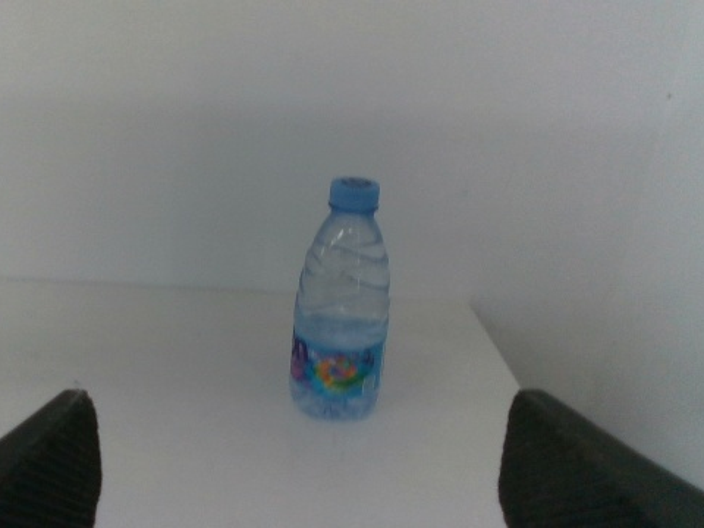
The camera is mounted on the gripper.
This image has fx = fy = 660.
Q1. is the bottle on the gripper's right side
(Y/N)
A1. Y

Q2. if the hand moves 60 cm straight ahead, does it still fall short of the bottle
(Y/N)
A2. N

